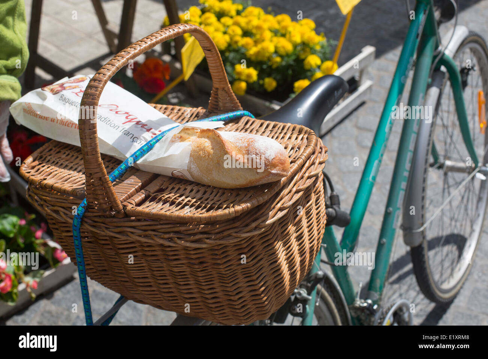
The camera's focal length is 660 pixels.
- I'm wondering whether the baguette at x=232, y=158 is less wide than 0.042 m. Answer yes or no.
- No
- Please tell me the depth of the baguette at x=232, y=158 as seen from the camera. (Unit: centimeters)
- I'd estimate 87.8 cm.
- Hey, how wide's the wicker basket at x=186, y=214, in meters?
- I'd put it at 0.419 m.
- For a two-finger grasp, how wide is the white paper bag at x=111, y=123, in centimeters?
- About 10.1 cm, judging by the image.
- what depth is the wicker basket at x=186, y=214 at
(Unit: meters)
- Maybe 0.849 m.
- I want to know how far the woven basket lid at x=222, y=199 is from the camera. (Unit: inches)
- Close to 35.1 in.
